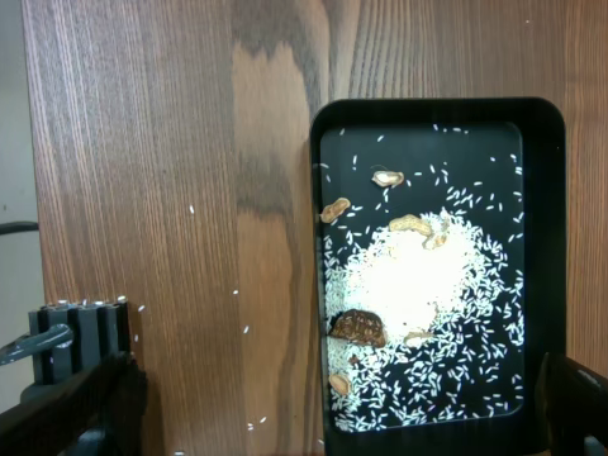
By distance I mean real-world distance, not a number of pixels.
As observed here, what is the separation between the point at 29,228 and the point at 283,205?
104.7cm

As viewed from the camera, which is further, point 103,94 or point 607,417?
point 103,94

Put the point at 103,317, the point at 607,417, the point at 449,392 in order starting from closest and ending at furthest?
the point at 607,417 < the point at 103,317 < the point at 449,392

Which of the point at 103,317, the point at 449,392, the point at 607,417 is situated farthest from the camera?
the point at 449,392

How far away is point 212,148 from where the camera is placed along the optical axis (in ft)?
1.050

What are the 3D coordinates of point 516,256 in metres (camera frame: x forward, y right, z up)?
(0.327, 0.177, -0.024)

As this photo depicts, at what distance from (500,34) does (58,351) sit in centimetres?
41.3

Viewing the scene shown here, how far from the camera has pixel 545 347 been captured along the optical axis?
313 mm

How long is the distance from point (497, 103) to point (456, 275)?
13.7 centimetres

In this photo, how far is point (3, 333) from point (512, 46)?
51.76 inches

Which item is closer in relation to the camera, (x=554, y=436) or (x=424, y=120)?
(x=554, y=436)

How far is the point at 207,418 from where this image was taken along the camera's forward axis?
333mm

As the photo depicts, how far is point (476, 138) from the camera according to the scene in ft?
1.050

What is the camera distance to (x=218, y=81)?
317mm

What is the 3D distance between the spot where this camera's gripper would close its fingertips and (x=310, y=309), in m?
0.237

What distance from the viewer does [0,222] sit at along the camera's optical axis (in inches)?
43.87

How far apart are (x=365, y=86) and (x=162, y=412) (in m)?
0.301

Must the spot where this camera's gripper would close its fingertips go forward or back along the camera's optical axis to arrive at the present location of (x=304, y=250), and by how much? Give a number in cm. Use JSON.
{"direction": "forward", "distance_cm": 23.2}

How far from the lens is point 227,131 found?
0.320 metres

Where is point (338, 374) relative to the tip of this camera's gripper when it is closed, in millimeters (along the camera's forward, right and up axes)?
(234, 21, -84)

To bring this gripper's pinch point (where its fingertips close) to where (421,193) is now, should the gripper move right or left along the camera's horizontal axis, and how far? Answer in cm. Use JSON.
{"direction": "right", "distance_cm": 8.6}

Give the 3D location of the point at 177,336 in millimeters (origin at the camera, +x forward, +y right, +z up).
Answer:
(328, -97, -84)

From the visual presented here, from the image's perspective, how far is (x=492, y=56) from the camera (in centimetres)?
32.0

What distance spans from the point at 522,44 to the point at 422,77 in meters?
0.090

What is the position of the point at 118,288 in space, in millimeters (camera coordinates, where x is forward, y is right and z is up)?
(325, -140, -46)

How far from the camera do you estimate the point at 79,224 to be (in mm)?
322
